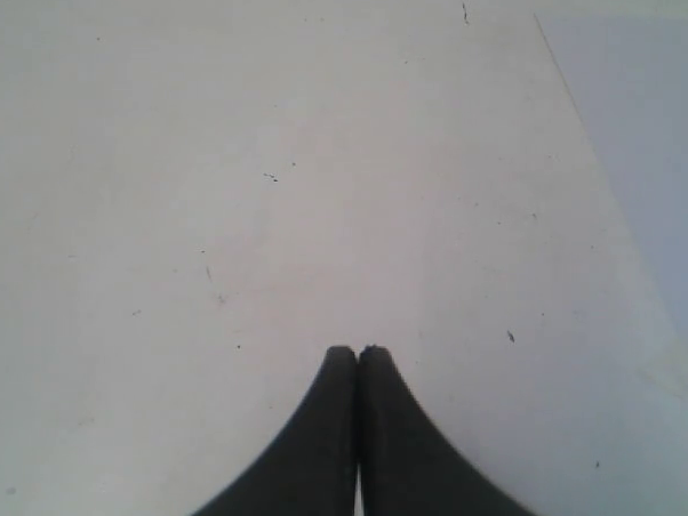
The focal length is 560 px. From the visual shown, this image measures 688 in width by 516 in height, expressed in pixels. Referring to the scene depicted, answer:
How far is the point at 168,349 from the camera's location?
24.5 centimetres

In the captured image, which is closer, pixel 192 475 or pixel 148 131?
pixel 192 475

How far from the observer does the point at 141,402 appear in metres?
0.232

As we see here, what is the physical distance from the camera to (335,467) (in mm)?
75

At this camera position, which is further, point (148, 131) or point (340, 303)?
point (148, 131)

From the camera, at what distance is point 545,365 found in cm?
25.0

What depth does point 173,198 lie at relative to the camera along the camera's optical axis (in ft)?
0.955

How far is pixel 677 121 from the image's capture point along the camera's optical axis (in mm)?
357

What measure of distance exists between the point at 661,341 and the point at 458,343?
0.095 metres

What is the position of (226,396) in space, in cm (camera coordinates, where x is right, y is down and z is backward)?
(-4.8, 5.7, -23.5)

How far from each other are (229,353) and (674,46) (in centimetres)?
39.1

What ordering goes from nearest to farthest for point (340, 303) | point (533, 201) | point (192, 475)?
point (192, 475) < point (340, 303) < point (533, 201)

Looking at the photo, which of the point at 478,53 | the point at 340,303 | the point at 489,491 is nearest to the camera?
the point at 489,491

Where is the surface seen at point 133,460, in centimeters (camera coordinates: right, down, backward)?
(-8.0, 7.7, -22.0)

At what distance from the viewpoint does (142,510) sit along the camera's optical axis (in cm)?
21.1

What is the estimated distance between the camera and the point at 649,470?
0.228m

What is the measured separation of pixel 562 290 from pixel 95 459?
8.52 inches

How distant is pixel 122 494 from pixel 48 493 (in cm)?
2.7

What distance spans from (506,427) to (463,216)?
11.1 centimetres

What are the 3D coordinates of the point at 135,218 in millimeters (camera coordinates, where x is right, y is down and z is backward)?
(-104, -20, -282)

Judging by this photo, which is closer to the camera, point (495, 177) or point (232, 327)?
point (232, 327)

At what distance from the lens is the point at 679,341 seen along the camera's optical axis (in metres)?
0.262
